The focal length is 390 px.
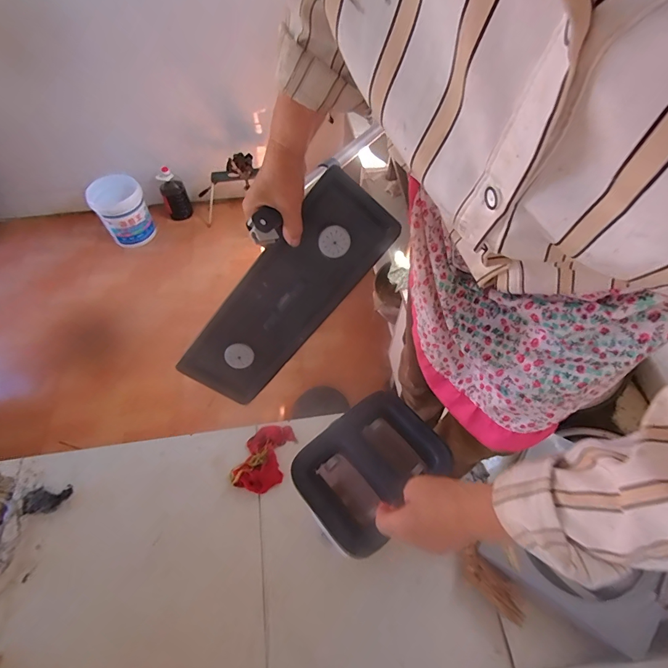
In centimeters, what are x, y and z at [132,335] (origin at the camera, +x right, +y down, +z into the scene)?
(-102.8, 0.8, 199.8)

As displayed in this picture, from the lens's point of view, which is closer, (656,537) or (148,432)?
(656,537)

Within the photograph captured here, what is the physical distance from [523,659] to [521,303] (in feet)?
2.452

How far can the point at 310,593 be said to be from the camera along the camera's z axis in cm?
87.0

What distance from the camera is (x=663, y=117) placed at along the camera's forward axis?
0.394ft

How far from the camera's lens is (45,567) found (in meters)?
0.862

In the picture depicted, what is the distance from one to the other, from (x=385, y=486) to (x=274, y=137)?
1.747 ft

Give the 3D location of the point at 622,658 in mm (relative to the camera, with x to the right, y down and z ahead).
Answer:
(528, 594, 717)

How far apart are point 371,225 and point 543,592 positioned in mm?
831

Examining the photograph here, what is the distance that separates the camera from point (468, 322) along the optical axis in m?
0.531

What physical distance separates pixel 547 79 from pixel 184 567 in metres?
1.049

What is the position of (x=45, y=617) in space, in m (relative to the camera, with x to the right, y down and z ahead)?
(-0.601, 0.591, 0.817)

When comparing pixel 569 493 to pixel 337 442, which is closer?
pixel 569 493

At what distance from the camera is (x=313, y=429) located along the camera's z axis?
1.033 m

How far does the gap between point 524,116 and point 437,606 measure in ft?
3.155

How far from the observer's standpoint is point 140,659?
2.612 ft

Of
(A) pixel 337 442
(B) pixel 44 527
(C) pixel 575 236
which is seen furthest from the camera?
(B) pixel 44 527

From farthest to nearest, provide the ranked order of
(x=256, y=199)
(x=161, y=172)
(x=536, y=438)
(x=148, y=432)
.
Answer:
(x=161, y=172) > (x=148, y=432) > (x=536, y=438) > (x=256, y=199)

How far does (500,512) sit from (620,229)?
242 millimetres

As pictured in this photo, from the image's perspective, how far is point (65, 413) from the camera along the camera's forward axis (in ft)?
5.868

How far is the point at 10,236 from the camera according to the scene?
2169mm

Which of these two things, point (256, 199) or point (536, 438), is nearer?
point (256, 199)

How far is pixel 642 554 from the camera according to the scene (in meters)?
0.247
